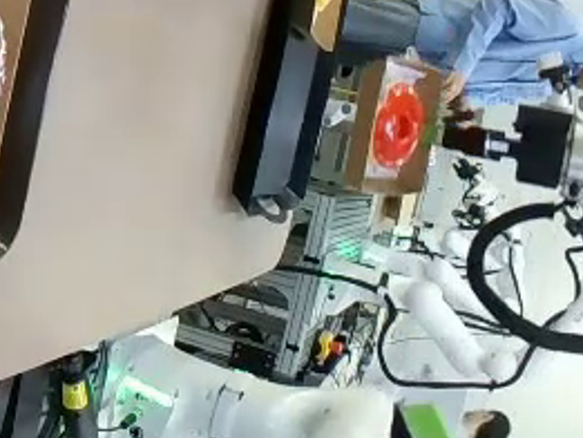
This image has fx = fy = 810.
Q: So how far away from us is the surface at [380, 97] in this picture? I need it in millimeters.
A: About 815 millimeters.
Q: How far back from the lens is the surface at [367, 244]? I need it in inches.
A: About 119.5 inches.
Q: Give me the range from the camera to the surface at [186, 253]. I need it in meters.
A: About 0.852 meters.
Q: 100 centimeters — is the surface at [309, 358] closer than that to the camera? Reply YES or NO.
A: NO.
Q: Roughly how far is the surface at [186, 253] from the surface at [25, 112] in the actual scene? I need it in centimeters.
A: About 40.4 centimeters.
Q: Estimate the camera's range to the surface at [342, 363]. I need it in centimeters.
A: About 304.3 centimeters.
